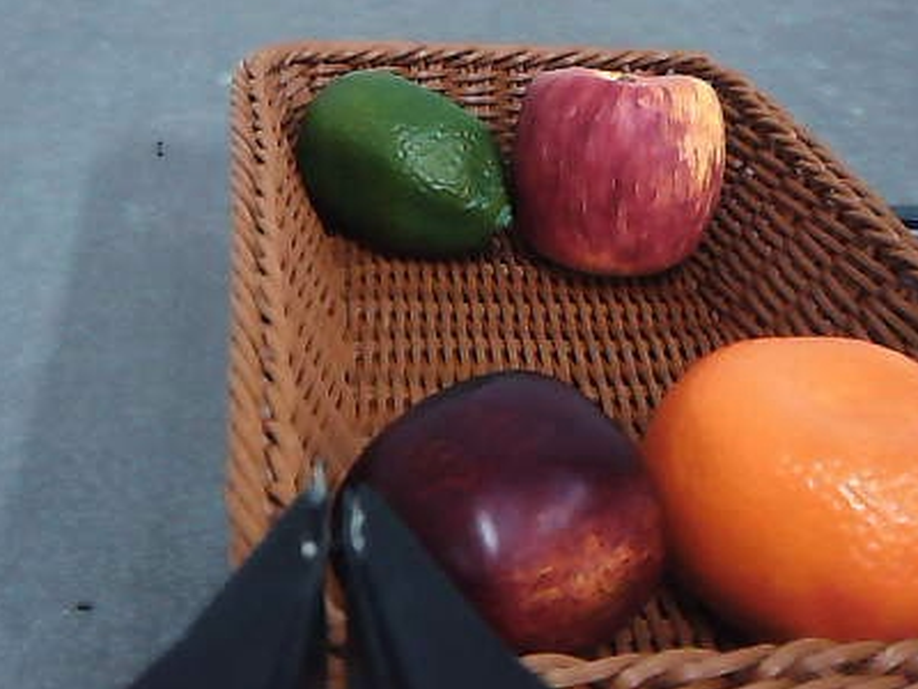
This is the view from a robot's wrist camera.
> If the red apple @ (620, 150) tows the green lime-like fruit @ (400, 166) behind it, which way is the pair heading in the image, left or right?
Right
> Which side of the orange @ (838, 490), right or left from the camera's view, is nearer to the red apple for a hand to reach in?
Left
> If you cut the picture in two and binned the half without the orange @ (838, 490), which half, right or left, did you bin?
Left
